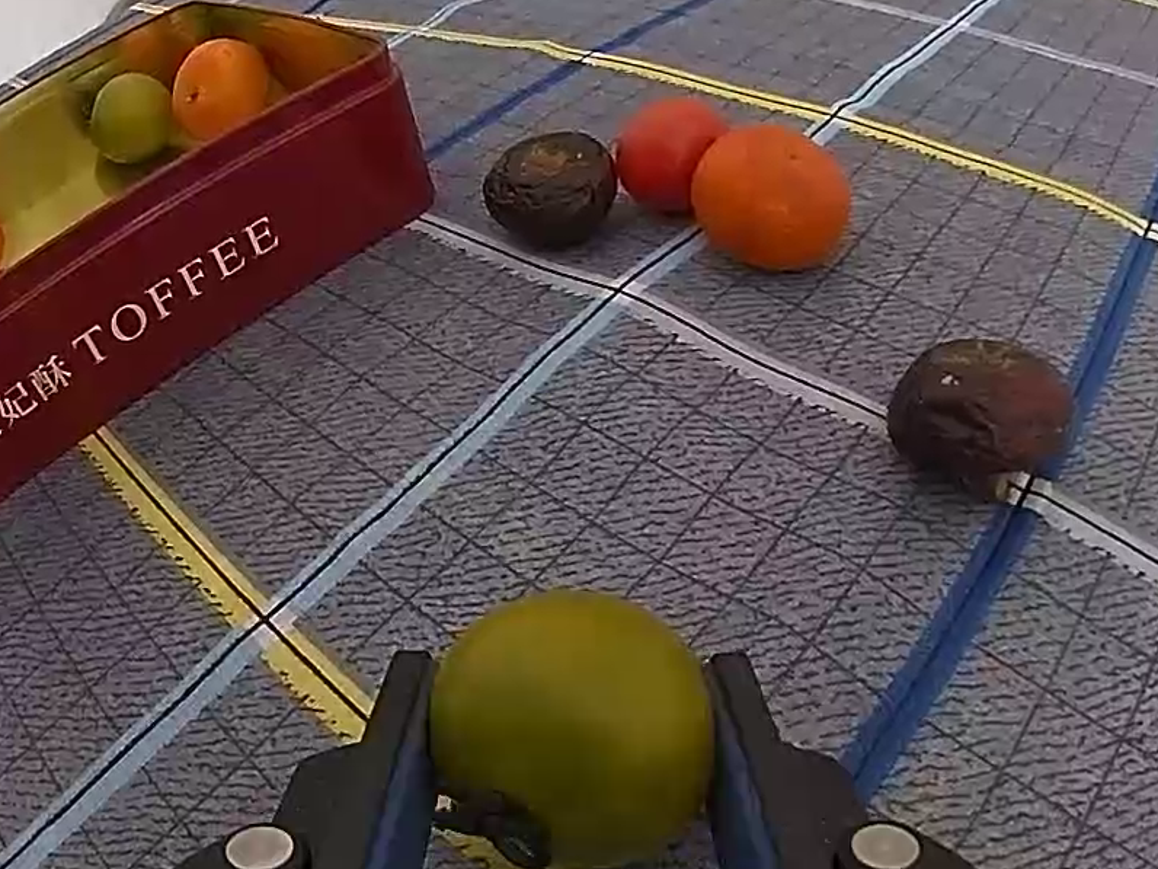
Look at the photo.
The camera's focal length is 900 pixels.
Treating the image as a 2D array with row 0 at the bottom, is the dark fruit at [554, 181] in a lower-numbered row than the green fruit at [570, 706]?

no

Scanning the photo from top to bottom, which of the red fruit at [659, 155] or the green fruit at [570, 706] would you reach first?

the red fruit

